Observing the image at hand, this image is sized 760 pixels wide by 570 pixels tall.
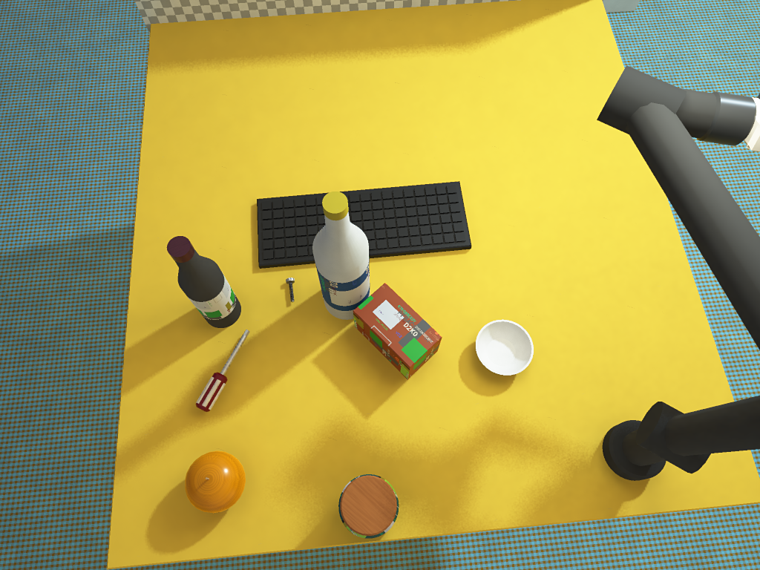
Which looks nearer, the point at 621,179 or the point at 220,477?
the point at 220,477

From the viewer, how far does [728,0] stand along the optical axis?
223.5cm

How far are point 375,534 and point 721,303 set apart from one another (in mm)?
1470

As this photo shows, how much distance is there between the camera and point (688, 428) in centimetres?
65.4

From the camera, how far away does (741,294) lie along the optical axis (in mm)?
510

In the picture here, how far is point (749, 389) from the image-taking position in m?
1.65

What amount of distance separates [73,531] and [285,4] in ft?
4.48

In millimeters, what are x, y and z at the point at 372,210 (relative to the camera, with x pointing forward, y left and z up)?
(1015, 13, 129)

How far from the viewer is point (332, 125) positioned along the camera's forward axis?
1.10 meters

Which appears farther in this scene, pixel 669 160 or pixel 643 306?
pixel 643 306

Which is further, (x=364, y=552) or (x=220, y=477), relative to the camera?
(x=364, y=552)

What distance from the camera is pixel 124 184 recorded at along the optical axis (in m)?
1.90

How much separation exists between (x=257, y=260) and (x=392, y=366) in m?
0.29

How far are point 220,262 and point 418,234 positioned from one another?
13.23 inches

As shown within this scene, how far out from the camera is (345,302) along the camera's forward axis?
0.88 metres

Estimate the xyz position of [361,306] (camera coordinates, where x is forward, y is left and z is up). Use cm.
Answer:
(88.2, 2.7, -3.3)

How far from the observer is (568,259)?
39.21 inches
